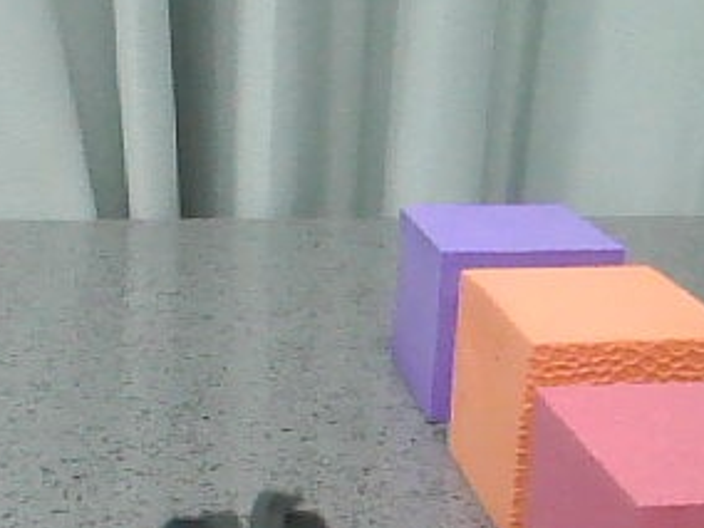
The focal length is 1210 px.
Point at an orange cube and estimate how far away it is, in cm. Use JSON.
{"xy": [539, 328], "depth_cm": 31.9}
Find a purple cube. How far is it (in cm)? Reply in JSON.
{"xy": [449, 241], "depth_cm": 39.6}
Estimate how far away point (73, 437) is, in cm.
39.0
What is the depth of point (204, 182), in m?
0.67
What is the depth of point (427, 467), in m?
0.37
